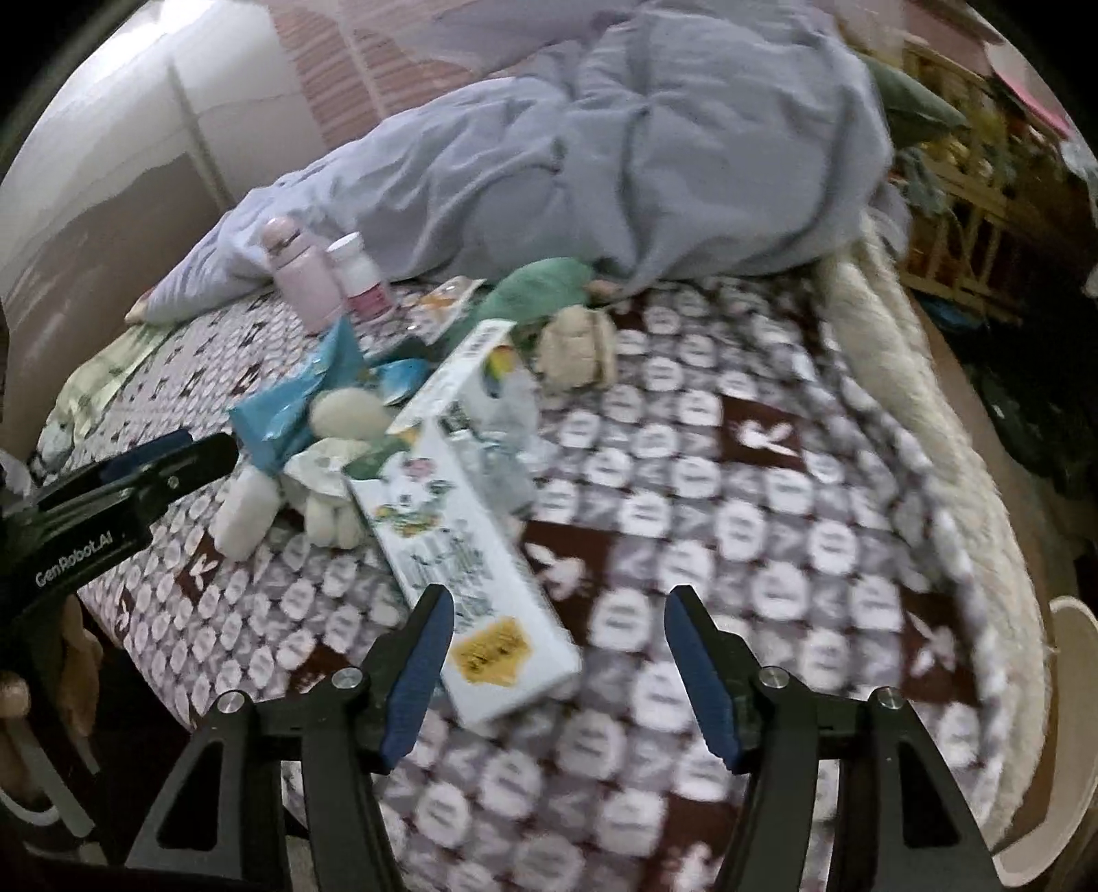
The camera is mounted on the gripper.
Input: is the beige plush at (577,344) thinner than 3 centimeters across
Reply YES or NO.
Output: NO
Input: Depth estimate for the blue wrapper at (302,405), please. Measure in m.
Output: Approximately 0.251 meters.
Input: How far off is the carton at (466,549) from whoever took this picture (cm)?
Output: Depth: 14.9 centimeters.
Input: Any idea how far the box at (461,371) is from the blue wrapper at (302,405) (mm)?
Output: Somewhere around 120 millimeters.
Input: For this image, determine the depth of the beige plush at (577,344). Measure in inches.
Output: Roughly 9.6 inches.
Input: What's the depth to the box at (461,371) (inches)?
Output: 9.3 inches from the camera.
